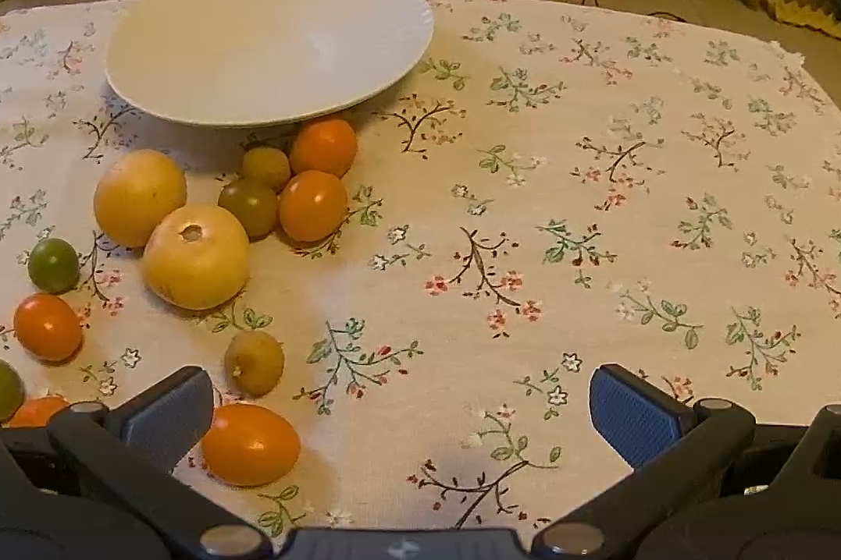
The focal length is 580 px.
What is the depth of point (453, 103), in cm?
35.3
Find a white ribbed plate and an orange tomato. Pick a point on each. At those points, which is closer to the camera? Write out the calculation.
White ribbed plate: at (269, 38), depth ≈ 39.2 cm
Orange tomato: at (312, 207), depth ≈ 27.9 cm
Compare the depths: 27.9 < 39.2
Answer: orange tomato
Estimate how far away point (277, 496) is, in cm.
20.9
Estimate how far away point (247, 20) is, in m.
0.395
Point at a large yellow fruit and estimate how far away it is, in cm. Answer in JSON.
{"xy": [139, 189], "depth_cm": 25.8}
